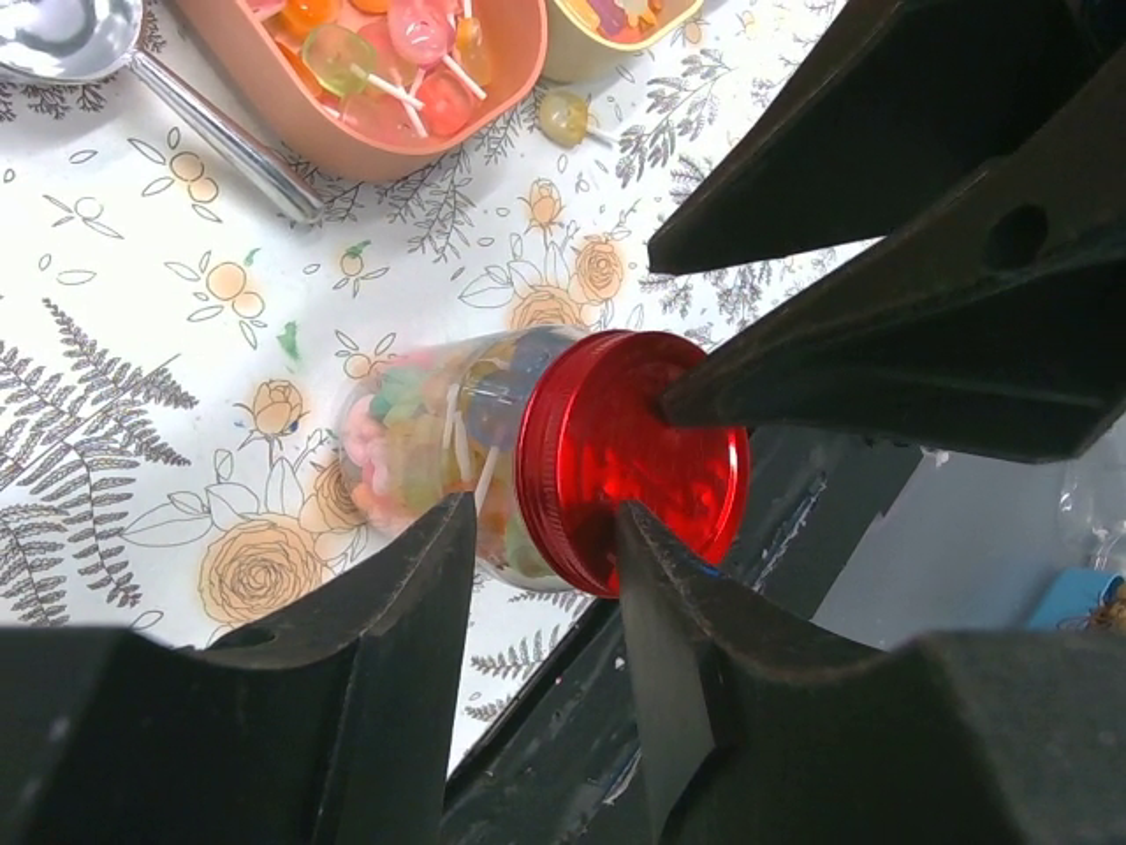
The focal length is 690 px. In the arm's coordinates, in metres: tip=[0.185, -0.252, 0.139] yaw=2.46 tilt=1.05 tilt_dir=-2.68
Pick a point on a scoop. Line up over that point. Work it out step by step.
Scoop: at (57, 43)
Where the gripper would land: (542, 512)
Gap right in the picture ≈ -0.089 m
Gap up in the picture ≈ 0.121 m
Picture right, in the arm's axes = (cos(yaw), sin(yaw)) = (cos(2.46), sin(2.46)) = (-0.777, 0.630)
Picture up, in the arm's axes = (-sin(yaw), cos(yaw)) = (-0.630, -0.777)
Move = gap right * picture right + gap up * picture up = -0.089 * (-0.777, 0.630) + 0.121 * (-0.630, -0.777) = (-0.007, -0.150) m
Goal = tip + move = (0.185, -0.252) + (-0.007, -0.150) = (0.178, -0.402) m
Length of the move = sqrt((-0.007)^2 + (-0.150)^2) = 0.150 m
Lined up before the move (within 0.02 m)? 0.150 >= 0.02, so no
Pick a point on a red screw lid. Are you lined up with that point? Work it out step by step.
Red screw lid: at (595, 448)
Where the gripper would land: (542, 512)
Gap right in the picture ≈ 0.008 m
Gap up in the picture ≈ 0.014 m
Picture right, in the arm's axes = (cos(yaw), sin(yaw)) = (cos(2.46), sin(2.46)) = (-0.777, 0.630)
Picture up, in the arm's axes = (-sin(yaw), cos(yaw)) = (-0.630, -0.777)
Move = gap right * picture right + gap up * picture up = 0.008 * (-0.777, 0.630) + 0.014 * (-0.630, -0.777) = (-0.015, -0.006) m
Goal = tip + move = (0.185, -0.252) + (-0.015, -0.006) = (0.170, -0.258) m
Length of the move = sqrt((-0.015)^2 + (-0.006)^2) = 0.016 m
Lined up (within 0.02 m)? 0.016 < 0.02, so yes
